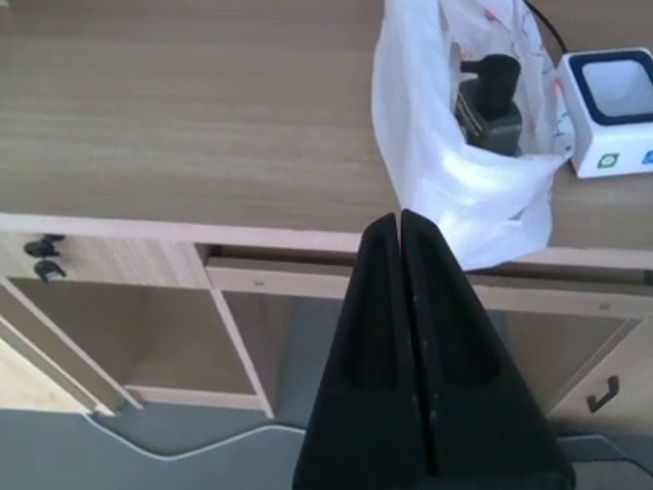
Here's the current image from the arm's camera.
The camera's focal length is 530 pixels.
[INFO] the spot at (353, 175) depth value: 50 cm
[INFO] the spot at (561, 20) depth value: 65 cm
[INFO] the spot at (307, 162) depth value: 52 cm
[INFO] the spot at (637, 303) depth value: 55 cm
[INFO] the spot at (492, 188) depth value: 37 cm
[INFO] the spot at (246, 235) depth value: 48 cm
